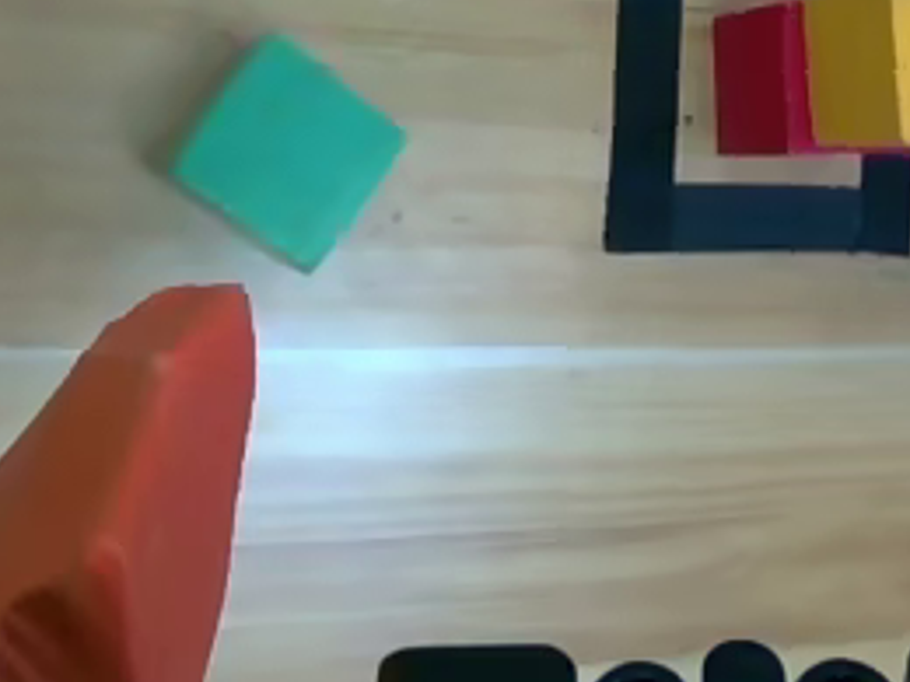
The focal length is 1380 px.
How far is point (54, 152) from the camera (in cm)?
33.2
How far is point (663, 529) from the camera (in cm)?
39.7
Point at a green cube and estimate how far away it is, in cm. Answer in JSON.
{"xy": [292, 152], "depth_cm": 31.2}
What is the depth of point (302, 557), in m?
0.36
